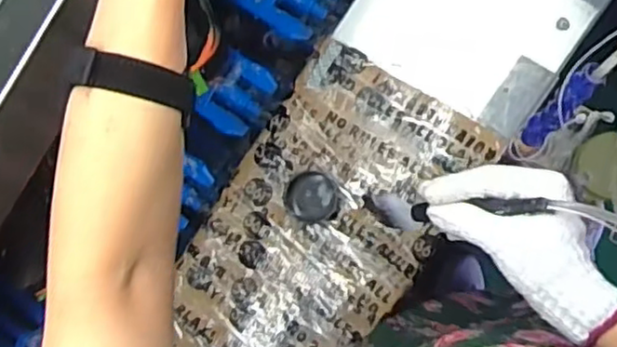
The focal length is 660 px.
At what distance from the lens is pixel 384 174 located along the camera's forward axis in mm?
746

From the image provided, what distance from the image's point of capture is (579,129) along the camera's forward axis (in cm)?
75.2

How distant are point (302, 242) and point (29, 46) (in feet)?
1.357

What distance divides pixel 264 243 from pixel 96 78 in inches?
17.21

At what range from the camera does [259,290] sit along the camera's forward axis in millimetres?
782

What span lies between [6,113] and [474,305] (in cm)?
63.4

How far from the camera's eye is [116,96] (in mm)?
368

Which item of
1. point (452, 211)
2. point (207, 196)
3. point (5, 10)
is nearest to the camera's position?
point (5, 10)

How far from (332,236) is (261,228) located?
86 millimetres

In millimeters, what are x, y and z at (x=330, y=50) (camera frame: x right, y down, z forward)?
(25, -140, 762)

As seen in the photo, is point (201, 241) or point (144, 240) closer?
point (144, 240)

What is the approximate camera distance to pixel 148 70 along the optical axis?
377 mm

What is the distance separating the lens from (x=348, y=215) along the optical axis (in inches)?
29.68

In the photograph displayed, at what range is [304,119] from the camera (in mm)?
769

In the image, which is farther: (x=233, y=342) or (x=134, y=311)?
(x=233, y=342)

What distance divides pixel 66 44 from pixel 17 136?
76mm

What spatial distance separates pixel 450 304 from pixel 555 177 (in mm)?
422

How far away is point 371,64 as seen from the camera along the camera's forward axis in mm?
754

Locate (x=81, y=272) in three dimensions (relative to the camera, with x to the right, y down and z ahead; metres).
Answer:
(-0.125, 0.054, 0.364)

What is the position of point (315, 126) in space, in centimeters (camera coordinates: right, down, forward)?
(0.7, -5.3, 76.5)

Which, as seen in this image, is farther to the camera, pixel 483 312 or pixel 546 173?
pixel 483 312

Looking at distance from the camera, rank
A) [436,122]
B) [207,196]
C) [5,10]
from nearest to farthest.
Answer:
[5,10]
[436,122]
[207,196]

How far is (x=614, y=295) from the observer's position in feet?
1.445
